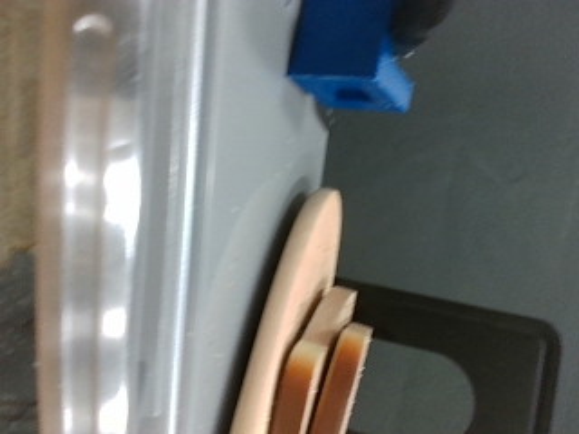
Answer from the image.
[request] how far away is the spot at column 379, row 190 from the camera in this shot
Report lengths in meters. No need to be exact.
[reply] 0.48 meters
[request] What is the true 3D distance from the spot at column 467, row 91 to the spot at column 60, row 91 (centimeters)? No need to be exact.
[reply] 39 centimeters
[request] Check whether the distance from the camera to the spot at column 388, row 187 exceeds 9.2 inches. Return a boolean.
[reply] True
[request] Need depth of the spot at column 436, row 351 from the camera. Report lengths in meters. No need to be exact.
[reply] 0.33 meters
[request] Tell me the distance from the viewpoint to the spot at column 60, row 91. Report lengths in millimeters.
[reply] 108 millimeters
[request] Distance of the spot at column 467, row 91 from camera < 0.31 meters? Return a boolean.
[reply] False
